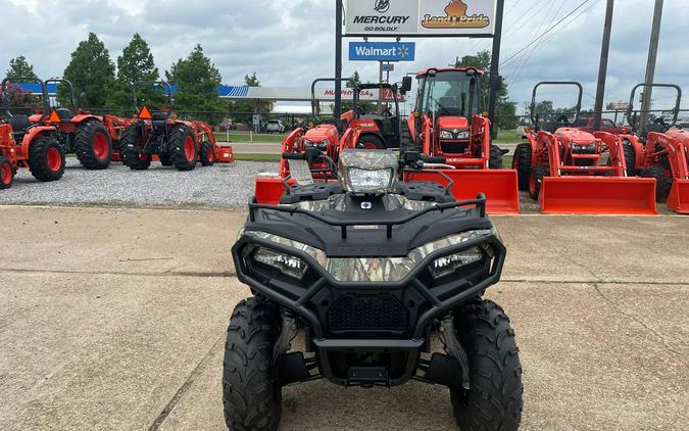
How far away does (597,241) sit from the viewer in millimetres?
6266

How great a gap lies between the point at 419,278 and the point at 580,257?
13.8ft

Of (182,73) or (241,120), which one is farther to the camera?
(182,73)

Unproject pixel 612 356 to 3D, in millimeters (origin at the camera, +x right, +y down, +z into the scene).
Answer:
(1838, 968, 3258)

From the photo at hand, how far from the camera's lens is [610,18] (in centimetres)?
1611

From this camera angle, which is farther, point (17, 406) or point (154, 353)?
point (154, 353)

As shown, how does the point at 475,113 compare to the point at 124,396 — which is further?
the point at 475,113

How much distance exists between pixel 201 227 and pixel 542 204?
18.8 feet

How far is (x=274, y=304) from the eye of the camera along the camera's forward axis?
2.48 meters

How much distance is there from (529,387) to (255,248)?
1.89 m

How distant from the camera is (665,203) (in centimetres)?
932

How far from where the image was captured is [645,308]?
13.3ft

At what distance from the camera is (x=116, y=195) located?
935 cm

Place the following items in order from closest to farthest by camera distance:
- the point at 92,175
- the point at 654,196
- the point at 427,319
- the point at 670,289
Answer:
the point at 427,319
the point at 670,289
the point at 654,196
the point at 92,175

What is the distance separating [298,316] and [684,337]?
3.07 meters

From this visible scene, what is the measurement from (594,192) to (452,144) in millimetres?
2838

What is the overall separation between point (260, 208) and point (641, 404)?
241cm

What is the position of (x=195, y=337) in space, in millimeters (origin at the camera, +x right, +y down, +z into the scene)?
(-1107, 906, 3535)

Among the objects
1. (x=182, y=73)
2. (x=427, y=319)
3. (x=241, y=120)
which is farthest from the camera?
(x=182, y=73)

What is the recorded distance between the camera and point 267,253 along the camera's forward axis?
2.23 m

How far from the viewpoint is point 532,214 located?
7.97 m

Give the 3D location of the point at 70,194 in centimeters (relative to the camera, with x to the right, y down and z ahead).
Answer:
(-539, -41, 938)

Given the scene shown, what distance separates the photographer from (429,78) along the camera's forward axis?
33.4 ft
